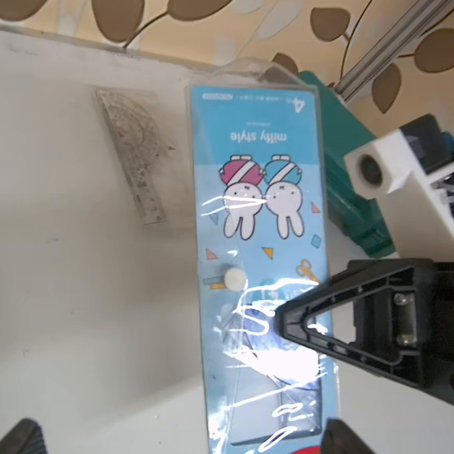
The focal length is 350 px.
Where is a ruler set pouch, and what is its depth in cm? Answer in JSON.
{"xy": [255, 115], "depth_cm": 21.1}
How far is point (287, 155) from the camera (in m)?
0.213
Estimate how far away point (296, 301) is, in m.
0.206
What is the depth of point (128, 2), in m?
0.428
